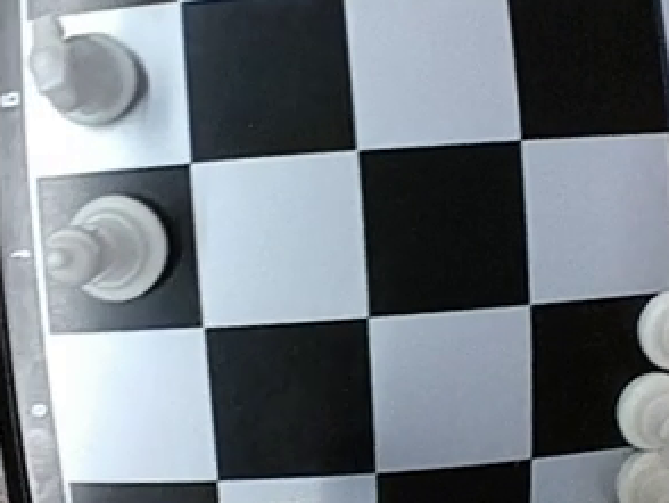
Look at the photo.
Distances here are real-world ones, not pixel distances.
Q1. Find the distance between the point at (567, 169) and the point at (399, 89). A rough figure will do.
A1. 36 mm

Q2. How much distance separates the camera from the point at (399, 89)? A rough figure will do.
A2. 145 mm

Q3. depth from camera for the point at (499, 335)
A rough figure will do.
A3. 149 mm

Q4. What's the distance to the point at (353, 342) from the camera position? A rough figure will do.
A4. 148 mm

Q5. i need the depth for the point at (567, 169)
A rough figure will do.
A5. 146 mm

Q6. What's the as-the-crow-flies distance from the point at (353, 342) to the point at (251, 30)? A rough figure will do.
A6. 62 mm

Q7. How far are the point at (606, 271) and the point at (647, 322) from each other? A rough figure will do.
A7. 13 mm

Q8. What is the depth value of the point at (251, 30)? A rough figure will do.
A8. 143 mm

